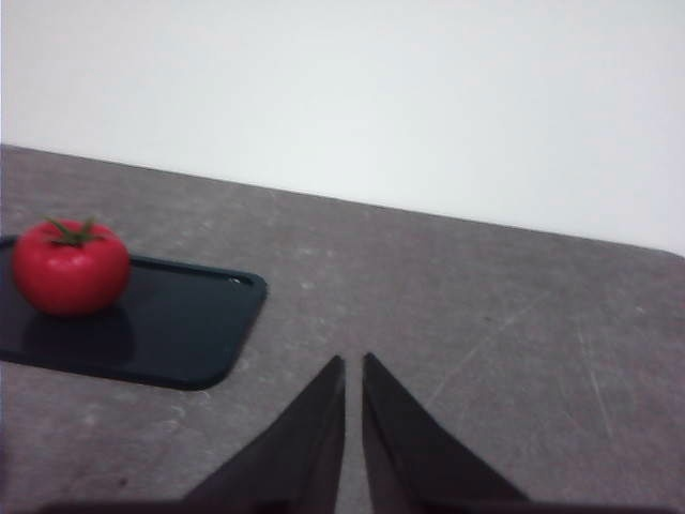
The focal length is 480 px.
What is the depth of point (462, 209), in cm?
75.1
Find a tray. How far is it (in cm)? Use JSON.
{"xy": [174, 331], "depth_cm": 39.0}
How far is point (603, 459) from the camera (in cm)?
34.3
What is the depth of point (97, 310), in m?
0.386
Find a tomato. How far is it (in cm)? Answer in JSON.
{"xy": [70, 265], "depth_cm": 36.0}
